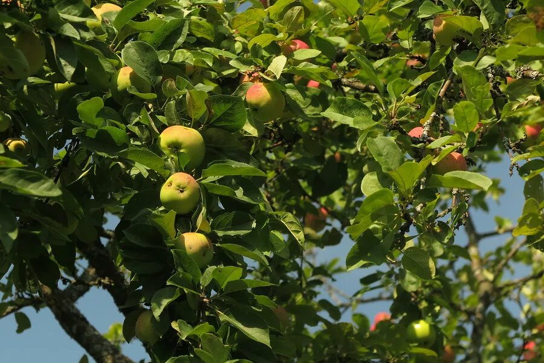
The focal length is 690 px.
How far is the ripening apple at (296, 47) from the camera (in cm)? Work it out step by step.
Opposite edges: (281, 50), (306, 43)
Real size ≈ 8.5 cm
Size in the image = sqrt((306 - 281)^2 + (50 - 43)^2) = 26 px
Distance = focal length * real size / size in the image = 690 * 8.5 / 26 = 225.6 cm
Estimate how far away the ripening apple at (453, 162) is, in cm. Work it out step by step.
Opposite edges: (434, 166), (466, 161)
Real size ≈ 8.3 cm
Size in the image = sqrt((466 - 434)^2 + (166 - 161)^2) = 32 px
Distance = focal length * real size / size in the image = 690 * 8.3 / 32 = 179.0 cm
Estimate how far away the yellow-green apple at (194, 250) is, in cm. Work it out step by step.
Opposite edges: (180, 234), (210, 262)
Real size ≈ 9.3 cm
Size in the image = sqrt((210 - 180)^2 + (262 - 234)^2) = 41 px
Distance = focal length * real size / size in the image = 690 * 9.3 / 41 = 156.5 cm
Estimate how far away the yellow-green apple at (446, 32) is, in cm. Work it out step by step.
Opposite edges: (442, 15), (443, 45)
Real size ≈ 8.8 cm
Size in the image = sqrt((443 - 442)^2 + (45 - 15)^2) = 30 px
Distance = focal length * real size / size in the image = 690 * 8.8 / 30 = 202.4 cm
